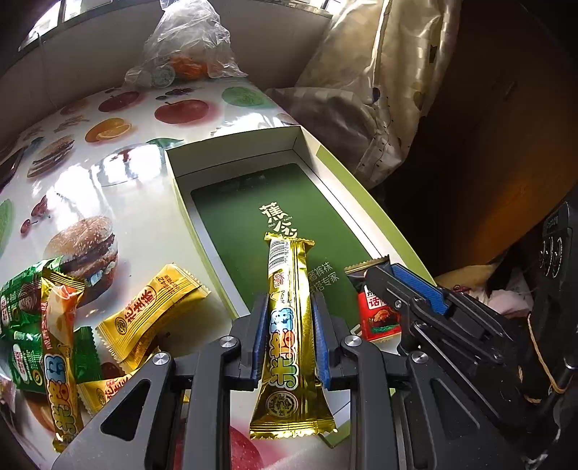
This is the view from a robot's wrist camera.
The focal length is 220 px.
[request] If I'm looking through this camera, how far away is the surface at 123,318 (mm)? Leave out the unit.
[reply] 103
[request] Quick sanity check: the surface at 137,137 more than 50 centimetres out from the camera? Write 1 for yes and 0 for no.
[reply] 0
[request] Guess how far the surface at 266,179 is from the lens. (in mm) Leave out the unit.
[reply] 211
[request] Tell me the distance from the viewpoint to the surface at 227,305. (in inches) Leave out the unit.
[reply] 5.6
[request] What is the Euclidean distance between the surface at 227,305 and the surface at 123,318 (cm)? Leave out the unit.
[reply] 7.1
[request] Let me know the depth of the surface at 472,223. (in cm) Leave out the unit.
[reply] 59.8
